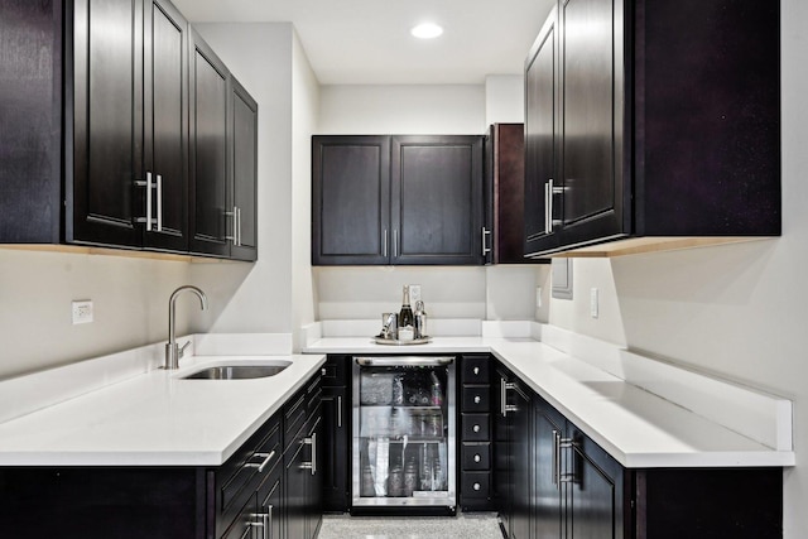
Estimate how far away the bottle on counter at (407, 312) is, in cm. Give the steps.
Opposite edges: (404, 285), (408, 340)
Real span ≈ 34.4 cm
Apparent span = √((408 - 404)² + (340 - 285)²) = 55 px
Focal length ≈ 600 px
Distance = focal length × real span / apparent span = 600 × 34.4 / 55 = 375.3 cm
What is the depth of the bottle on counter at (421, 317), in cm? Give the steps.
Opposite edges: (419, 300), (421, 339)
Real span ≈ 25.2 cm
Apparent span = √((421 - 419)² + (339 - 300)²) = 39 px
Distance = focal length × real span / apparent span = 600 × 25.2 / 39 = 387.7 cm
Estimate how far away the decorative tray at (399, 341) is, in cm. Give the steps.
Opposite edges: (372, 340), (431, 341)
Real span ≈ 35.2 cm
Apparent span = √((431 - 372)² + (341 - 340)²) = 59 px
Distance = focal length × real span / apparent span = 600 × 35.2 / 59 = 358.0 cm
